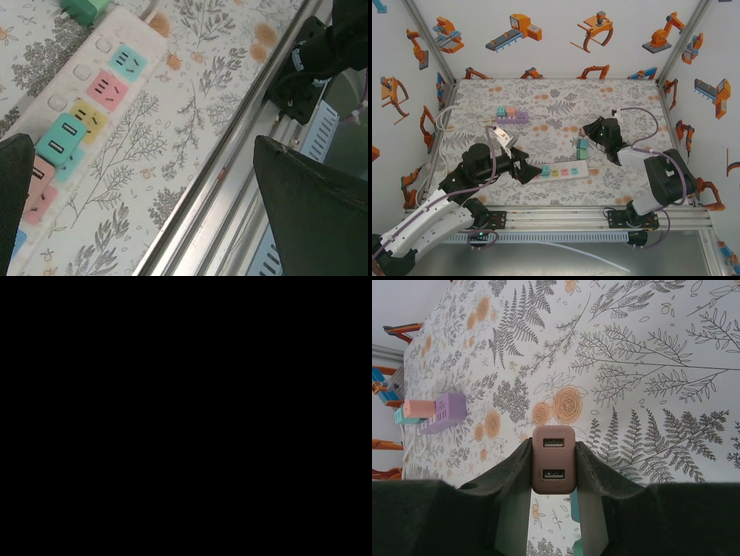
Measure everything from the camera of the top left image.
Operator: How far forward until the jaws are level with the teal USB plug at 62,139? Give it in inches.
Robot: About 3 inches along the axis.
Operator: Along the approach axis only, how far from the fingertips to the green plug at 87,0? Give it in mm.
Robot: Something like 256 millimetres.
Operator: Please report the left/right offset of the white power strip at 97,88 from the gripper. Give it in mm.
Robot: Roughly 45 millimetres to the left.
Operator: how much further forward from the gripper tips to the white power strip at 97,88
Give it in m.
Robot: That'd be 0.15 metres.
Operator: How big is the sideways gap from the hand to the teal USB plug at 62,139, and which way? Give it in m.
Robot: Best guess: 0.06 metres to the left.
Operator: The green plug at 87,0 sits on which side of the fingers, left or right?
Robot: My answer: left.
